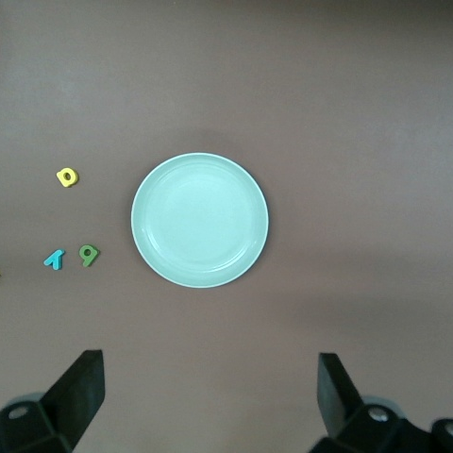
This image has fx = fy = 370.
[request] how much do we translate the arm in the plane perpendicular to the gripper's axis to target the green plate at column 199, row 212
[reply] left: 0.044m, up: 0.037m
